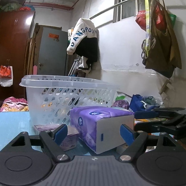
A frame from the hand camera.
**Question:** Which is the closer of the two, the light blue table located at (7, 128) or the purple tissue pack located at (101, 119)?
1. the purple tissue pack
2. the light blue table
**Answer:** 1

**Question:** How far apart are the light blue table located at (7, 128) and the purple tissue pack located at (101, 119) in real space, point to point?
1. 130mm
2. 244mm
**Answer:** 2

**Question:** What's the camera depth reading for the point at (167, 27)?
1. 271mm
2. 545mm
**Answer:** 2

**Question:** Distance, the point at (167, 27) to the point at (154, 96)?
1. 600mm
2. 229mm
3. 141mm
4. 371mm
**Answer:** 1

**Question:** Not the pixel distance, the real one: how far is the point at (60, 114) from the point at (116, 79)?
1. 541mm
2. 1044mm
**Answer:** 2

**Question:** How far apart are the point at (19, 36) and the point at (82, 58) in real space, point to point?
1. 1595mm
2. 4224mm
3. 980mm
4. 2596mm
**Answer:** 1

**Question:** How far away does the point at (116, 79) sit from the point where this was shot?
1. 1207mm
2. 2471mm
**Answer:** 1

